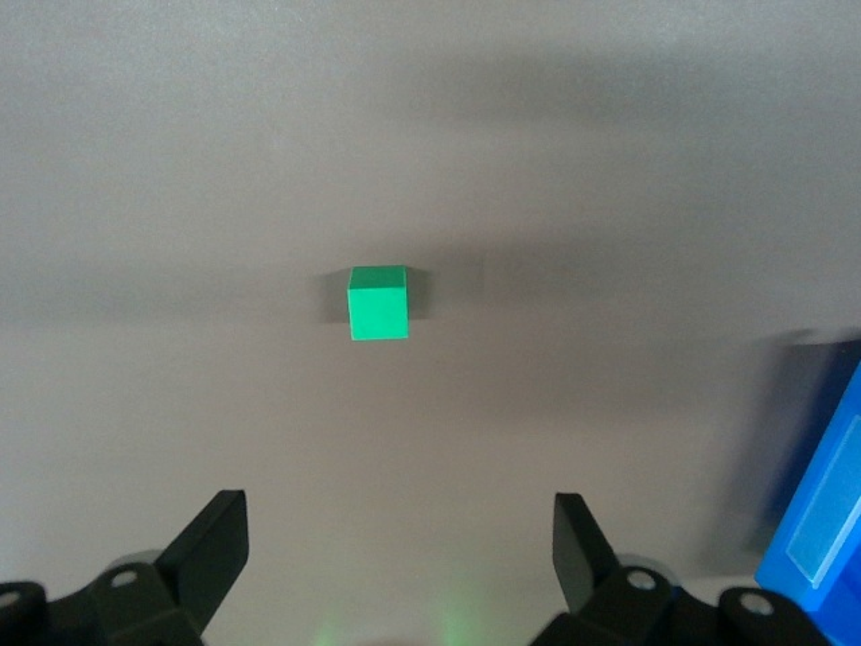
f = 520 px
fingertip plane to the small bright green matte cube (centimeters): 14
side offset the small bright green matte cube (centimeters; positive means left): +2
